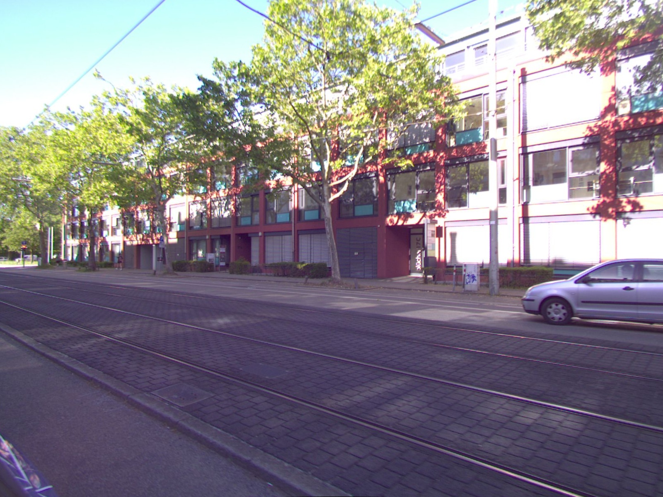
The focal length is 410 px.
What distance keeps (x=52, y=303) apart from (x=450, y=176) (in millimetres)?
18014

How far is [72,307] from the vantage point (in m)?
11.3

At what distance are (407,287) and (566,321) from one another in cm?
1054

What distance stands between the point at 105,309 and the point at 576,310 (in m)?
11.5

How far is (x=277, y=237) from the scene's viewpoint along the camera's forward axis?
101 feet

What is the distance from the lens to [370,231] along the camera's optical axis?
24.6 m

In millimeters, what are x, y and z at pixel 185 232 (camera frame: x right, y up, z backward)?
(-13691, 1511, -39186)

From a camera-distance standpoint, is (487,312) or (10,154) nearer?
(487,312)

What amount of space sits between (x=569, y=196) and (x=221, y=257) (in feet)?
81.5

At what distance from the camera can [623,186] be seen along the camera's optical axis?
16959 mm

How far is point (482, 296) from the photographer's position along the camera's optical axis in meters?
15.7

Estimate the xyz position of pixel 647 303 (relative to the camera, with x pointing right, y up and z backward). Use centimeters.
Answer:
(607, -102, -785)

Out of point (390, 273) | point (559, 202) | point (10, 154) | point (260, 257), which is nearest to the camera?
point (559, 202)

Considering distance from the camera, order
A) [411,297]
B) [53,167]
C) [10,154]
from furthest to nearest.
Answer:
[10,154] > [53,167] > [411,297]

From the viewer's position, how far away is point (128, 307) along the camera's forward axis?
1132cm

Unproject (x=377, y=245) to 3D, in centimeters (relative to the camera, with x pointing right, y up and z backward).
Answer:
(272, 17, -2427)

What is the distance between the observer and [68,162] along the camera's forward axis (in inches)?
1480

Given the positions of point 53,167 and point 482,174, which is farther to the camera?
point 53,167

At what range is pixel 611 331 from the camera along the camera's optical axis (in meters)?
8.11

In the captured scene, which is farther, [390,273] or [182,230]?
[182,230]

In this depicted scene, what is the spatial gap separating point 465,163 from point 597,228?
666cm

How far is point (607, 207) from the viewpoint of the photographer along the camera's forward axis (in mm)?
16605

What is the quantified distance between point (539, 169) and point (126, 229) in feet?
146
